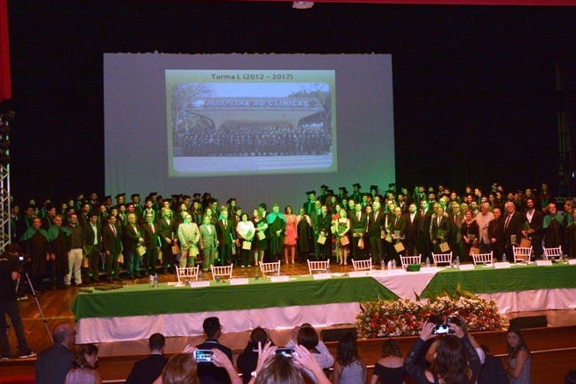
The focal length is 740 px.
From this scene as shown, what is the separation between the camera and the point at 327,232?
16.2 m

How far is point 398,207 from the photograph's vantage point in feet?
53.7

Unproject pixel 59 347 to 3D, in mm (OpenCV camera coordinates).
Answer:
(-1792, 1221, 5865)

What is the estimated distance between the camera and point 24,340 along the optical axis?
861 centimetres

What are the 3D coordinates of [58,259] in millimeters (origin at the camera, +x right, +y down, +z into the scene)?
(-4181, 1223, 13616)

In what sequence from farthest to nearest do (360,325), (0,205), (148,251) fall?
(148,251) → (0,205) → (360,325)

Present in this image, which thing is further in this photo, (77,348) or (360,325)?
(360,325)

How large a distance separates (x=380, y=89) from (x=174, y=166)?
5.44 m

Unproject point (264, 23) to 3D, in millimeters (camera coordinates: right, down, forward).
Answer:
(-469, -3412, 14988)

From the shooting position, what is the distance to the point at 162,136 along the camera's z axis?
16885 millimetres

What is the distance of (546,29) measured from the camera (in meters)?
15.9

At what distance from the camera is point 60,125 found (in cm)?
1635

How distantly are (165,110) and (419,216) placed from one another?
613 centimetres

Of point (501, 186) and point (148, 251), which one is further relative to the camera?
point (501, 186)

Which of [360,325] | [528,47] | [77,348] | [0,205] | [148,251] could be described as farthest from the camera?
[528,47]

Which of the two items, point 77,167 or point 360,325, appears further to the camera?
point 77,167

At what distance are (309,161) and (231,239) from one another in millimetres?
2964

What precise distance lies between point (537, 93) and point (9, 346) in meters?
14.2

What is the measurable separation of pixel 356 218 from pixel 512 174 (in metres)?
5.22

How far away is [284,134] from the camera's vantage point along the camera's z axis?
56.6 feet

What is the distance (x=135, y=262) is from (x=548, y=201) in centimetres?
918

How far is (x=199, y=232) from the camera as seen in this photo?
14.8 m

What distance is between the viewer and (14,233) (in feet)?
47.5
